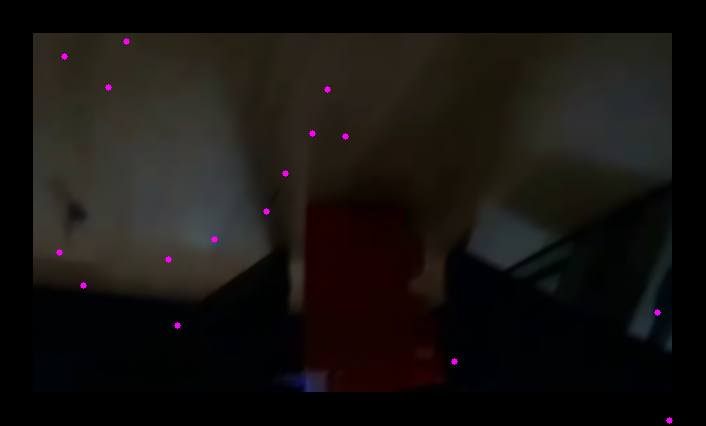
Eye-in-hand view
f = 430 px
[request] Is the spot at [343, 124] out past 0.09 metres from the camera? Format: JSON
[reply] {"estimate": false}
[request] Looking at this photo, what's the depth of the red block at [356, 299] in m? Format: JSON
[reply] {"estimate_m": 0.080}
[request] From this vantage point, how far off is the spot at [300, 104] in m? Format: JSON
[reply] {"estimate_m": 0.065}
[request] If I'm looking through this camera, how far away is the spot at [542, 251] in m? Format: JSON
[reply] {"estimate_m": 0.110}
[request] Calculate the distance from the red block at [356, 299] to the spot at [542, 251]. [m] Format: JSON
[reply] {"estimate_m": 0.055}
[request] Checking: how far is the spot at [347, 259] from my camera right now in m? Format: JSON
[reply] {"estimate_m": 0.081}
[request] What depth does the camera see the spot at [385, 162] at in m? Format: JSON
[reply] {"estimate_m": 0.077}
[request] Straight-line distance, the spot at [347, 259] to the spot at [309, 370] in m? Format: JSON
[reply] {"estimate_m": 0.021}
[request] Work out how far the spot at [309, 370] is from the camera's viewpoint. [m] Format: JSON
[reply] {"estimate_m": 0.078}
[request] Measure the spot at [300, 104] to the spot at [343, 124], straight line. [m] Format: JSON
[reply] {"estimate_m": 0.008}
